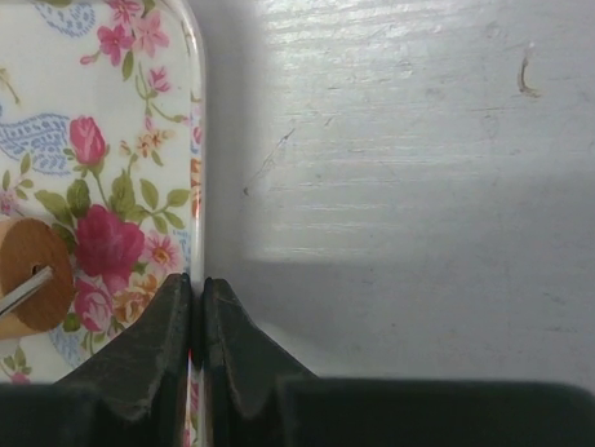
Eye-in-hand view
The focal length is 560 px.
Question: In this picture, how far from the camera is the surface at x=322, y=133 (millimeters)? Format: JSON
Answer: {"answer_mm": 131}

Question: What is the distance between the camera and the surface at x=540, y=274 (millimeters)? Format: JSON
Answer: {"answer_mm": 126}

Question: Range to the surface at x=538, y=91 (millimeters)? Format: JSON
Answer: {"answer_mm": 116}

